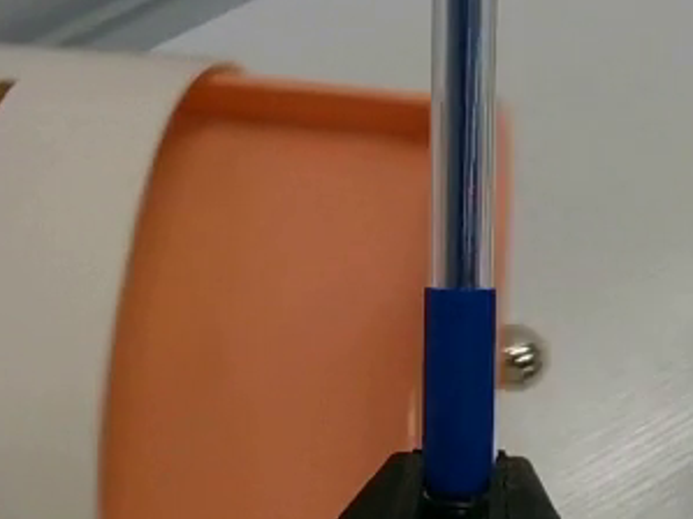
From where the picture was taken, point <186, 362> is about 33.1 centimeters away.
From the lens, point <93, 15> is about 62.7 centimeters away.
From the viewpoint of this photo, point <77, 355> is 26.2 centimeters away.
